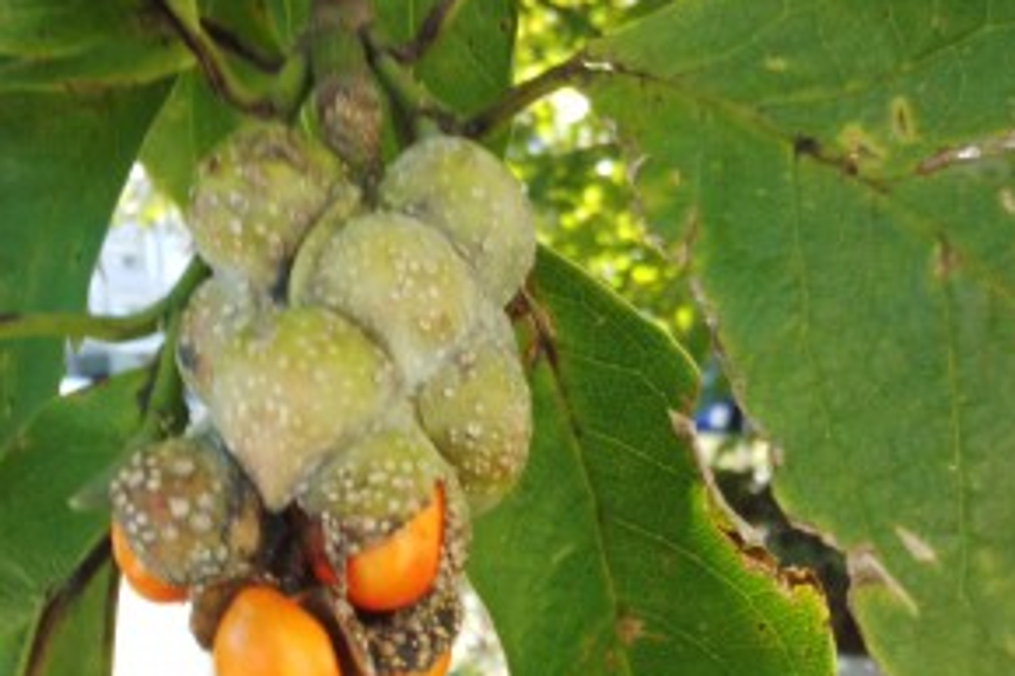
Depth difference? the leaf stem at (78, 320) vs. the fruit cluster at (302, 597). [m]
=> The leaf stem at (78, 320) is 0.039m farther back.
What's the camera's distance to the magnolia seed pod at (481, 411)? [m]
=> Around 0.260m.
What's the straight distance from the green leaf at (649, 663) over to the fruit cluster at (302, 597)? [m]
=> About 0.089m apart.
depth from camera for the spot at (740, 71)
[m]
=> Roughly 0.284m from the viewpoint.
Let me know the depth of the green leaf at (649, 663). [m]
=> 0.337m or so.
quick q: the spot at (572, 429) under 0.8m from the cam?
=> Yes.
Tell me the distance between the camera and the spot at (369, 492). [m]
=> Looks like 0.247m.
